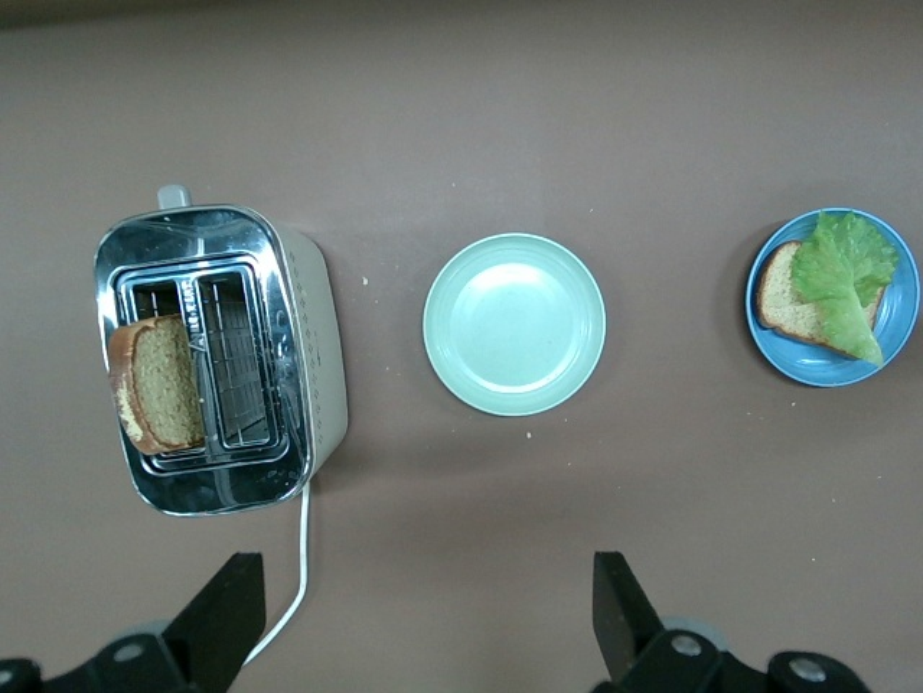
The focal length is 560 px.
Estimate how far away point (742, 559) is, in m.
0.66
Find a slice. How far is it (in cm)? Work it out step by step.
Position in the image: (152, 378)
Endpoints: (141, 321), (165, 450)
Span in pixels = √((165 - 141)² + (450 - 321)²) = 131 px
Actual span ≈ 9.9 cm
Distance from the camera = focal length · actual span / span in pixels = 560 · 9.9 / 131 = 42.3 cm
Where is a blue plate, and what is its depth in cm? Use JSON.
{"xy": [809, 364], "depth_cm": 63.2}
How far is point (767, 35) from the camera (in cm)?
61.1
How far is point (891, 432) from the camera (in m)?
0.65
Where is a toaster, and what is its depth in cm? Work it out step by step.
Position in the image: (245, 280)
Endpoints: (198, 206), (248, 509)
Span in pixels = √((248 - 198)² + (509 - 206)²) = 307 px
Actual span ≈ 24.4 cm
Distance from the camera = focal length · actual span / span in pixels = 560 · 24.4 / 307 = 44.5 cm
